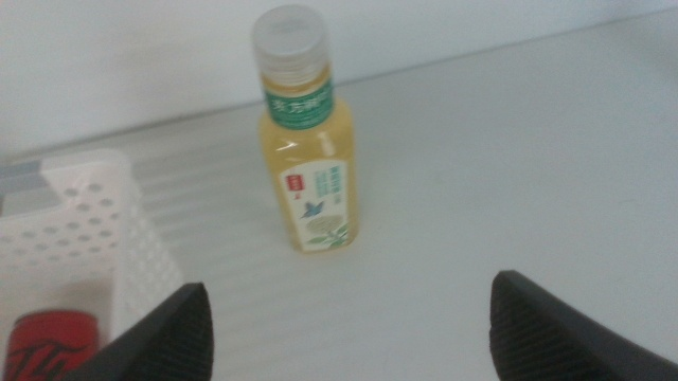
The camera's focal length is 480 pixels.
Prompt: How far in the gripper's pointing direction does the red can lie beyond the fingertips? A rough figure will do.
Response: 17 centimetres

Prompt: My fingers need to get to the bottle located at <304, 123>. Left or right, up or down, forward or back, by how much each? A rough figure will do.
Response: left by 2 centimetres, up by 1 centimetre and forward by 17 centimetres

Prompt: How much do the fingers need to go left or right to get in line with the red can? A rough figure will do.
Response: left by 20 centimetres

